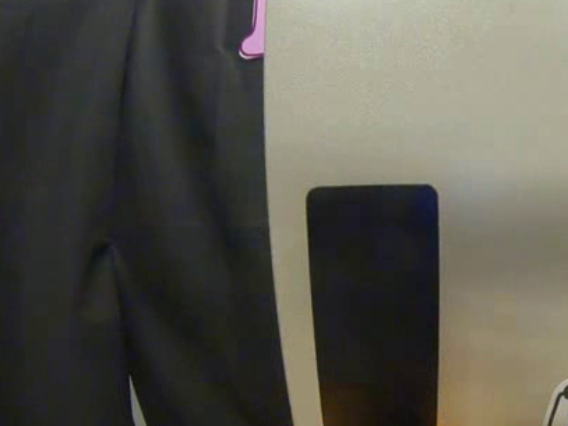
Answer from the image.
Comparing the point at (564, 87) and the point at (302, 46), the more distant object is the point at (302, 46).
In camera coordinates, the point at (549, 320) has a depth of 127 millimetres.
The depth of the point at (76, 66) is 418 millimetres.
The z-distance from the camera to the point at (544, 24) is 129 millimetres.
Between the point at (359, 379) and the point at (448, 391), the one more in the foreground is the point at (359, 379).
